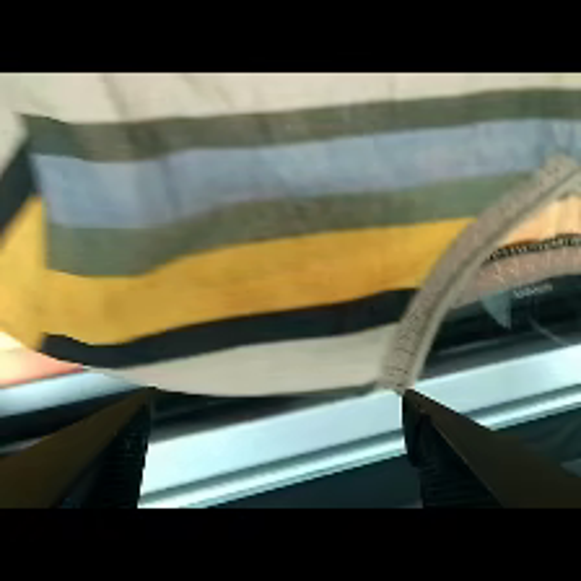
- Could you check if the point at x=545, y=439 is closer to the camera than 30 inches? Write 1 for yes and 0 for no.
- 1
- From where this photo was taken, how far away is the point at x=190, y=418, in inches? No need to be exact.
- 11 inches
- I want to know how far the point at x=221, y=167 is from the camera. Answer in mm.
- 232 millimeters
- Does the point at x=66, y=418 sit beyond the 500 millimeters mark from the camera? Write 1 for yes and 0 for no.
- 0
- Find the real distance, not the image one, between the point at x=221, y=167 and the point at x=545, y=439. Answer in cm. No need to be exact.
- 25 centimeters
